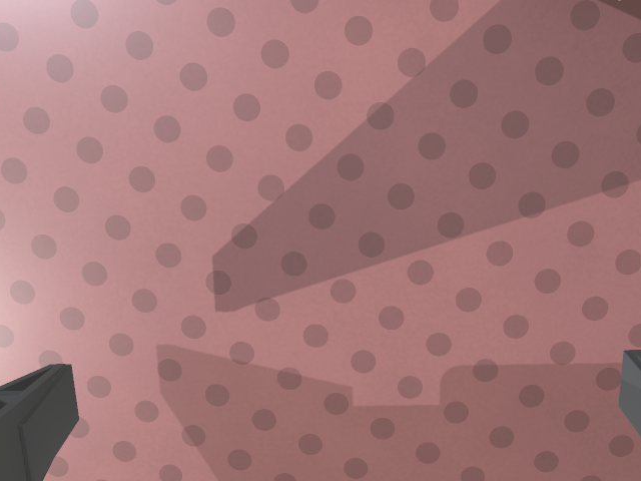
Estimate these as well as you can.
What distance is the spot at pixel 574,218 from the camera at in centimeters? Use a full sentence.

The z-distance from the camera to the spot at pixel 574,218 is 14.8 cm.

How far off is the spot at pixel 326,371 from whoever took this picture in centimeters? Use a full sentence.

The camera is separated from the spot at pixel 326,371 by 16.1 cm.

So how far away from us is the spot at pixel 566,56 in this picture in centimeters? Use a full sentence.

Looking through the camera, the spot at pixel 566,56 is about 13.9 cm away.

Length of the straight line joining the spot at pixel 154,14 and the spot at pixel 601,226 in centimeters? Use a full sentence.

The spot at pixel 601,226 lies at a distance from the spot at pixel 154,14 of about 9.8 cm.

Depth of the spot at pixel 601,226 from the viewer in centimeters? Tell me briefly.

The depth of the spot at pixel 601,226 is 14.8 cm.

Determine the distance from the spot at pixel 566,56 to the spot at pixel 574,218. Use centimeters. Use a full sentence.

A straight line from the spot at pixel 566,56 to the spot at pixel 574,218 would be 3.2 cm long.

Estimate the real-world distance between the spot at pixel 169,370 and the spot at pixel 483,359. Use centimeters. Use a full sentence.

Between the spot at pixel 169,370 and the spot at pixel 483,359, the distance is 6.8 cm.

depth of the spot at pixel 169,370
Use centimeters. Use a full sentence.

The z-distance from the camera to the spot at pixel 169,370 is 16.4 cm.

